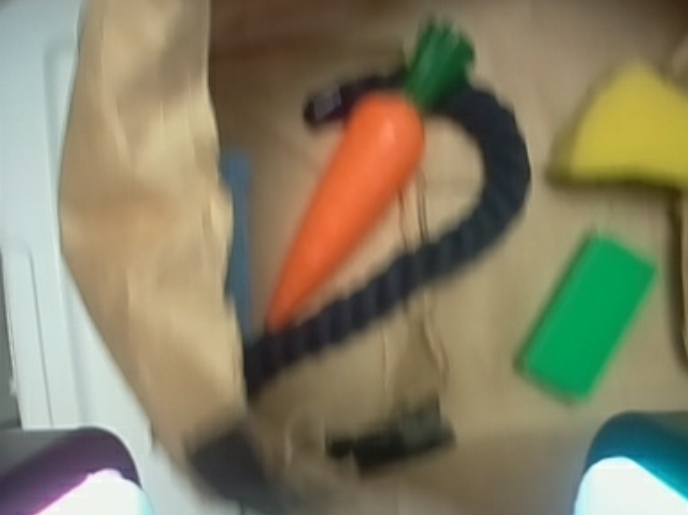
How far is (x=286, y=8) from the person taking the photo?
23.1 centimetres

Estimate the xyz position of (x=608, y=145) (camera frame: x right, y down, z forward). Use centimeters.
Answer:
(9.5, -4.0, 20.9)

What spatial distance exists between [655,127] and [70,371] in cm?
24.0

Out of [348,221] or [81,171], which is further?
[348,221]

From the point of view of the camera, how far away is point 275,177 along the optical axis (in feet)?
0.777

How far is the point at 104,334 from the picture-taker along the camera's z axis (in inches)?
5.33

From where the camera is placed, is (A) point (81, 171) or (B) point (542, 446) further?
(B) point (542, 446)

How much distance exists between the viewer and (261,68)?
0.783 ft

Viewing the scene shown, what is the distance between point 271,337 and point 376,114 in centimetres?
9.1

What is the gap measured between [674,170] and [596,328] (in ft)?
0.211

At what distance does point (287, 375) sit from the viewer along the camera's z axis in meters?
0.227

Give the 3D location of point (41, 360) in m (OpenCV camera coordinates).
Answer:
(-0.122, 0.042, 0.233)

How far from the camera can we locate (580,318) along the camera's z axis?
0.222 metres

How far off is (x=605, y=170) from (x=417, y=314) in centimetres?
8.7

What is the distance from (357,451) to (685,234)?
156 millimetres

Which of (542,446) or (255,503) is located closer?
(255,503)

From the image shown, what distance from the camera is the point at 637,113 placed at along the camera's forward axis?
0.204 meters

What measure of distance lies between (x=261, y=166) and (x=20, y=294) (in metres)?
0.111

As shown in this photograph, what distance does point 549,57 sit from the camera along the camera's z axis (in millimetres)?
238

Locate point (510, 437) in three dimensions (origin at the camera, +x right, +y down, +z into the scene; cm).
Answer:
(6.6, 7.1, 22.9)

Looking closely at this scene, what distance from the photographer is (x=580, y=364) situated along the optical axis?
22.1 centimetres
